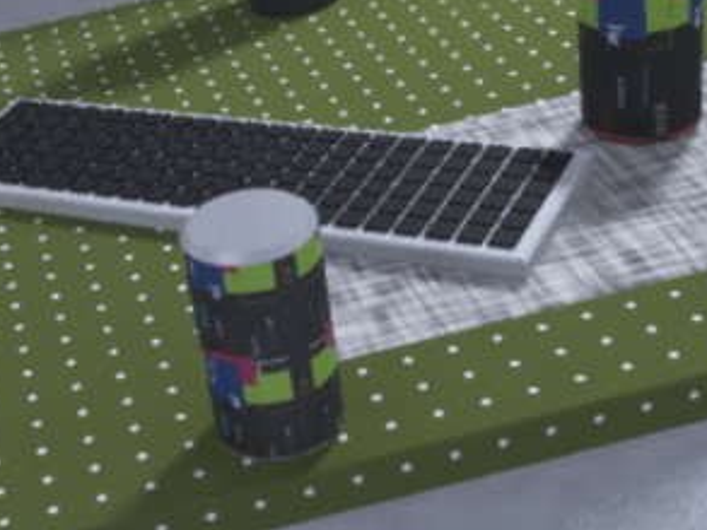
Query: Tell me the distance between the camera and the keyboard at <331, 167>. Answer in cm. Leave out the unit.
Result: 97.9
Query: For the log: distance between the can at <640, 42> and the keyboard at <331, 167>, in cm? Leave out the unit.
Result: 20.0
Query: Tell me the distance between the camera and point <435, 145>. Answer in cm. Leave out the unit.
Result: 98.8
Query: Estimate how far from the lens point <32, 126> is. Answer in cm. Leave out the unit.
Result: 108.4
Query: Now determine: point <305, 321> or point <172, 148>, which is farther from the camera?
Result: point <172, 148>
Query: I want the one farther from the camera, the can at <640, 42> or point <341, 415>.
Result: can at <640, 42>
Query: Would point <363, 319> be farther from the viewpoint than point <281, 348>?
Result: yes
